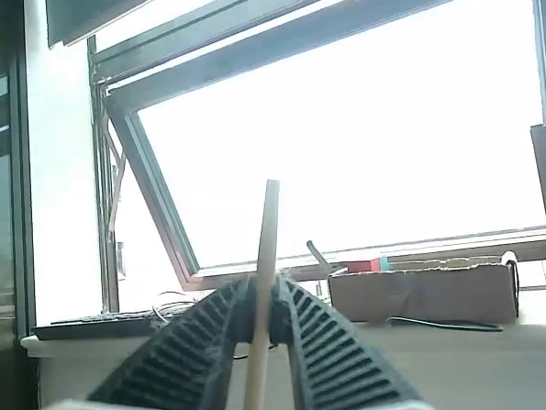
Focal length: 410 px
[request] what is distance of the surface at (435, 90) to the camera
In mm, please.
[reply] approximately 719 millimeters
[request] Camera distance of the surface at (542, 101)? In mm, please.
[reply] approximately 650 millimeters
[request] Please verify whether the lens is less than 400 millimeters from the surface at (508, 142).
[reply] no
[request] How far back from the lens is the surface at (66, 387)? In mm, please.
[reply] approximately 671 millimeters
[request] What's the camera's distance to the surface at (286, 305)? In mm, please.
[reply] approximately 113 millimeters
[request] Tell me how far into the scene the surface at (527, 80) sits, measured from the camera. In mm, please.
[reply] approximately 663 millimeters
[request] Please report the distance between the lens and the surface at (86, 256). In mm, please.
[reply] approximately 801 millimeters
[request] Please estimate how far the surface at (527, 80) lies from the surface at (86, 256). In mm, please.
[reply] approximately 836 millimeters
